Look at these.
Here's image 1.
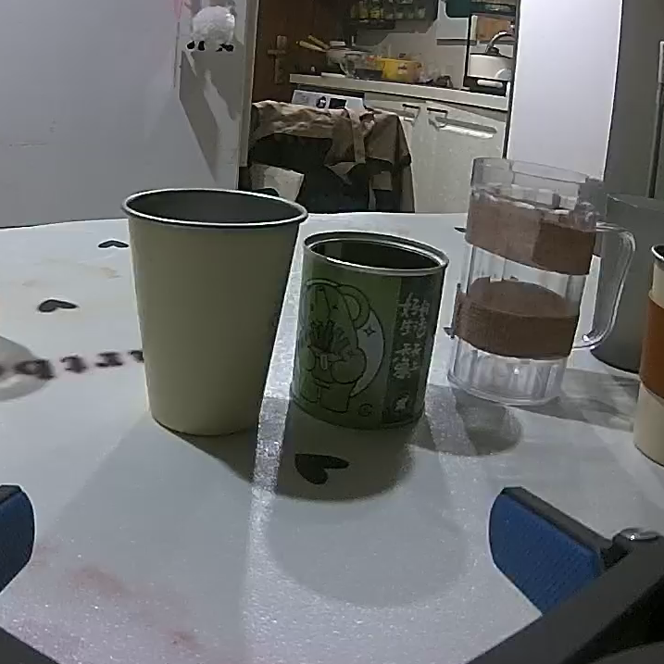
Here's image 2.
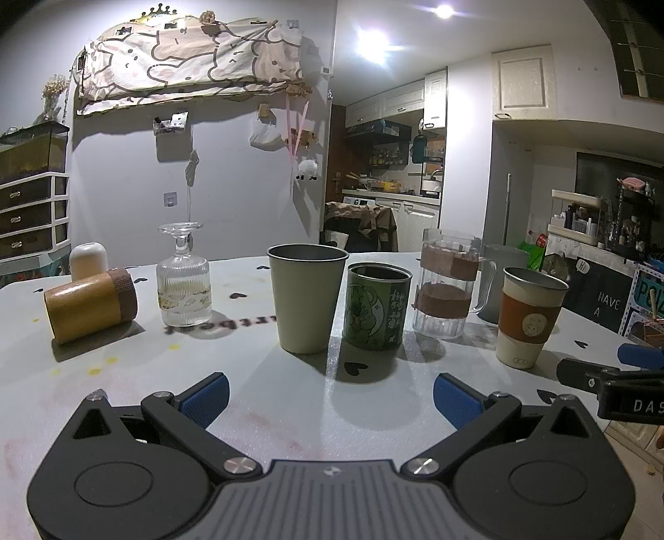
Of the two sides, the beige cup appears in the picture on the right.
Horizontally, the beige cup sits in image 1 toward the left.
